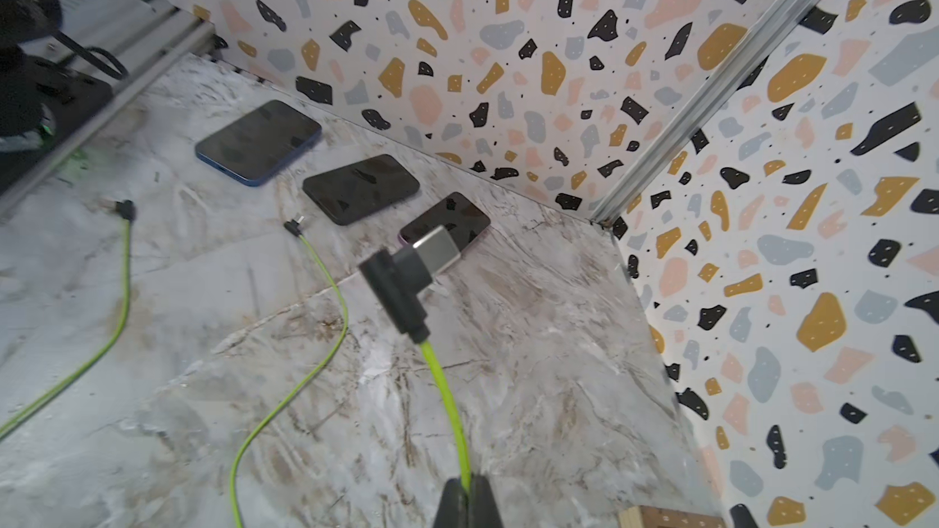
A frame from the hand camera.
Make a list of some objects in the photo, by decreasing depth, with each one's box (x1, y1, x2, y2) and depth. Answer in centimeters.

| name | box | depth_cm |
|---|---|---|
| black smartphone | [399, 192, 491, 251] | 52.0 |
| black smartphone | [302, 154, 420, 226] | 45.2 |
| black smartphone | [195, 100, 321, 186] | 42.5 |

